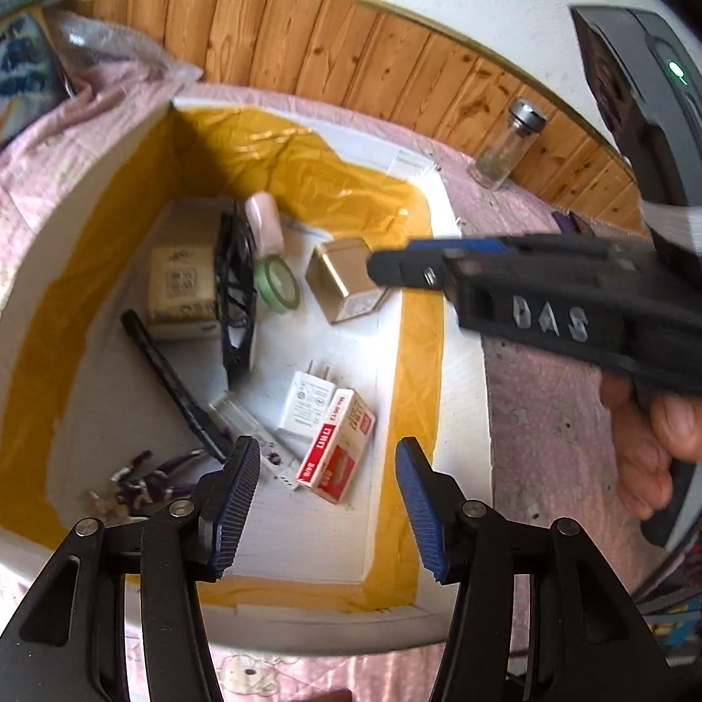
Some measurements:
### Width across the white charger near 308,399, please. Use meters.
around 0.027 m

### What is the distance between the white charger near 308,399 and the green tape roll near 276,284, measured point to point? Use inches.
around 3.7 in

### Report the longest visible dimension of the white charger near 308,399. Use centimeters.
around 4.6 cm

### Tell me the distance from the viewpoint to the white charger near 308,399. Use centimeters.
around 22.0 cm

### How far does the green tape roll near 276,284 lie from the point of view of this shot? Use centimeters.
around 25.0 cm

